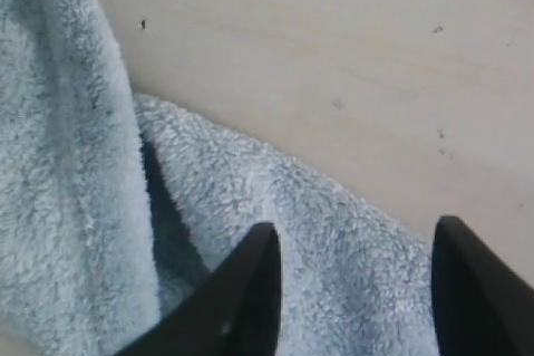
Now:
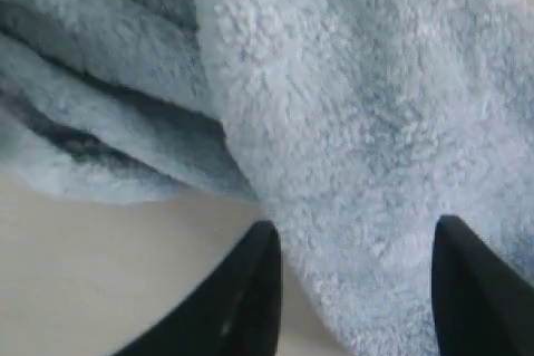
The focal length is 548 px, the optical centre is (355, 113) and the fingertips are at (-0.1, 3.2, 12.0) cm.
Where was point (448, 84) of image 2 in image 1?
out of view
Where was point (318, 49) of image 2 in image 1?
[315, 327]
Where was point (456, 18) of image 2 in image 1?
[426, 294]
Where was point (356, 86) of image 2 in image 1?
out of view
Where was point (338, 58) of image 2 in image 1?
[331, 334]
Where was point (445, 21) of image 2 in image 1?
[417, 298]
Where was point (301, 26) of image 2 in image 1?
[302, 308]
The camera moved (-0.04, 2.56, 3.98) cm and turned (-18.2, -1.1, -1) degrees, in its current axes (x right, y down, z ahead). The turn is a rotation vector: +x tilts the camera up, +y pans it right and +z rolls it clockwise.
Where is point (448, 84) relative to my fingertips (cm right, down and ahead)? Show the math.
Same point in image 1: out of view, so can't triangulate
Depth: about 14.5 cm
Right of the camera = (x - centre x) * depth / focal length = (448 - 355) * 14.5 / 548 = 2.5 cm
Down from the camera = (y - centre y) * depth / focal length = (84 - 113) * 14.5 / 548 = -0.8 cm
Offset = (right, down, depth) - fingertips = (2.5, -0.8, 14.5) - (-0.1, 3.2, 12.0) = (2.6, -4.0, 2.5) cm
Would closing now pinch that exact spot? no
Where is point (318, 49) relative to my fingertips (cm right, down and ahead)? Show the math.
Same point in image 1: (315, 327)
Lens distortion: small
With the camera's turn undone = (315, 327) rotated by (18.2, 1.1, 1) degrees = (326, 142)
Disparity in y = 142 - 49 = 93 px
Pixels from centre = 142 - 113 = 29 px
Depth = (focal length * move down - pixels from centre * move ahead) / disparity = (548 * 2.56 - 29 * 3.98) / 93 = (1402.88 - 115.42) / 93 = 1287.46 / 93 = 13.8 cm
Right of the camera = (x - centre x) * depth / focal length = (318 - 355) * 13.8 / 548 = -0.9 cm
Down from the camera = (y - centre y) * depth / focal length = (49 - 113) * 13.8 / 548 = -1.6 cm
Offset = (right, down, depth) - fingertips = (-0.9, -1.6, 13.8) - (-0.1, 3.2, 12.0) = (-0.8, -4.8, 1.8) cm
Would closing now pinch that exact spot? no
